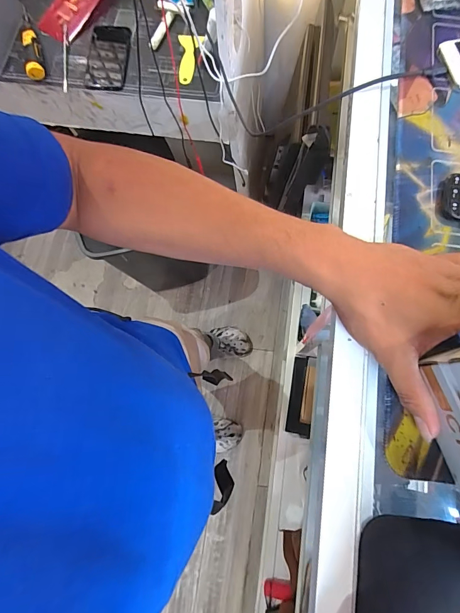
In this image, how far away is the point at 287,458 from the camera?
0.966m

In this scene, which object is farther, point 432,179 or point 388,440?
point 432,179

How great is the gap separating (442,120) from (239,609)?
1.430m

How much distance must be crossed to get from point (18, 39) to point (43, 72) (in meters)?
0.104

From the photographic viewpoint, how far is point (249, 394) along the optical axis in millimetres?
1303

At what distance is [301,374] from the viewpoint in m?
1.008

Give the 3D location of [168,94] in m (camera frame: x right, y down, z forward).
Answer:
(-0.111, -0.413, 0.677)

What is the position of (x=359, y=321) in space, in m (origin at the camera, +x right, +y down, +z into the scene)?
(0.096, 0.010, 0.246)

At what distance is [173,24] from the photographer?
0.727 m

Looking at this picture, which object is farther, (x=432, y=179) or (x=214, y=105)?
(x=214, y=105)

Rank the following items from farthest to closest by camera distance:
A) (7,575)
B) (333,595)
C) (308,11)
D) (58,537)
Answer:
(308,11) > (333,595) > (58,537) > (7,575)

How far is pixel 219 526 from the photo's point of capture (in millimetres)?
1216

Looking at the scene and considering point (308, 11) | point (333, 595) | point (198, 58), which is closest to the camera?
point (333, 595)

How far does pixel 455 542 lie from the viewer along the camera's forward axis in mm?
239

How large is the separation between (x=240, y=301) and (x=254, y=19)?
0.891m

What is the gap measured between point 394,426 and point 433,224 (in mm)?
175

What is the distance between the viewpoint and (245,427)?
4.179 feet

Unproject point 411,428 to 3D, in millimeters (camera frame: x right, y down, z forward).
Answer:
(141, 92, 260)

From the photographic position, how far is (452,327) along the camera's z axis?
0.222 m

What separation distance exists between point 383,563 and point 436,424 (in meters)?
0.105

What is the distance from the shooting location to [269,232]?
0.262 metres

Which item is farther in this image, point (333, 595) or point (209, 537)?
point (209, 537)

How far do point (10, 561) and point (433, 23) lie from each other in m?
0.531
